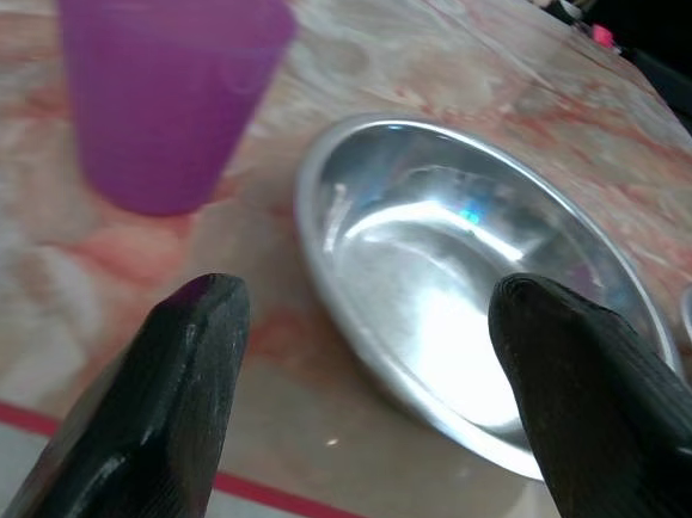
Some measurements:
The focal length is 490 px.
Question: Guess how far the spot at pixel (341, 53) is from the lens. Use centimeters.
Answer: around 36.3 cm

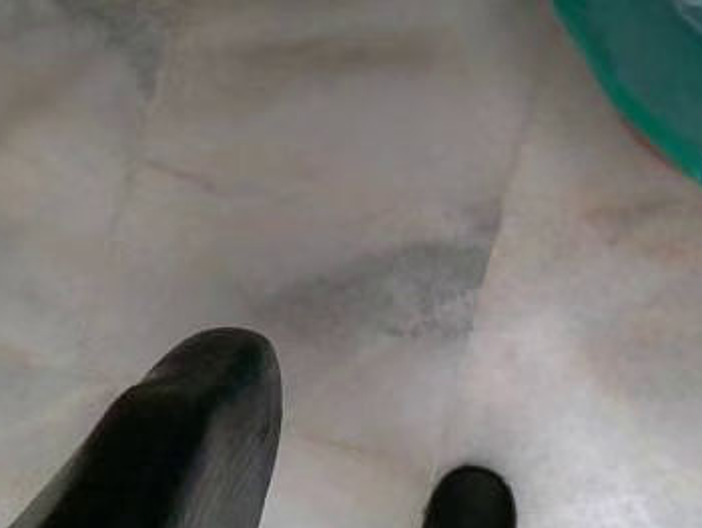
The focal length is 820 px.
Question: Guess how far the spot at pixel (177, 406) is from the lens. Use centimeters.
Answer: around 7.4 cm

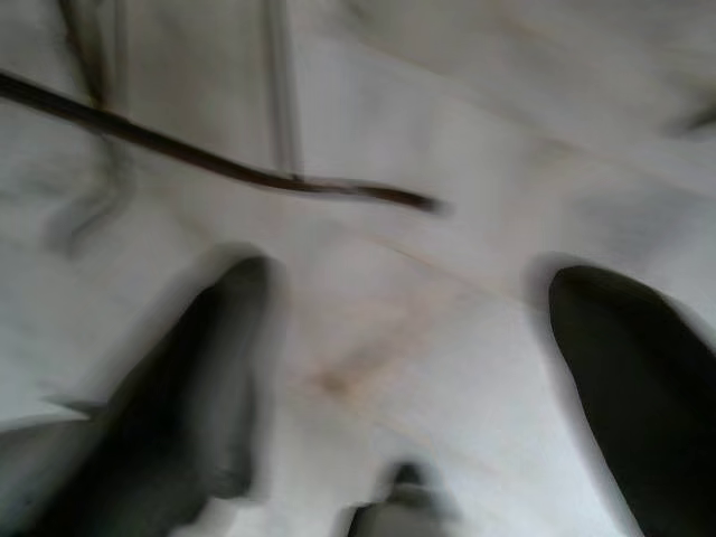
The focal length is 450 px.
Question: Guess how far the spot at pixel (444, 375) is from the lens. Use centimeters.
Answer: around 64.7 cm

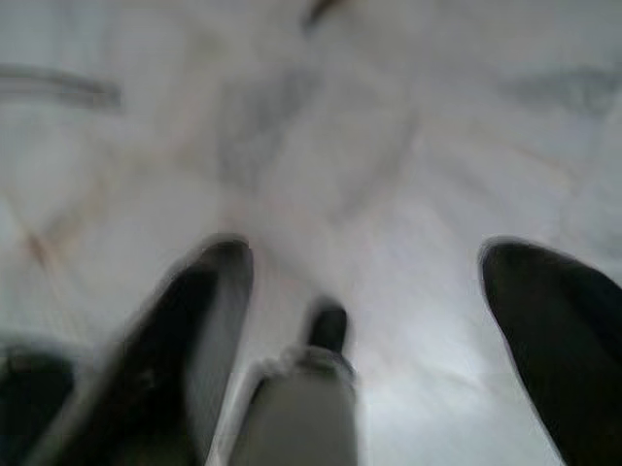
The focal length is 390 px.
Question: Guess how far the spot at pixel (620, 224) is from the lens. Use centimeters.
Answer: around 60.8 cm

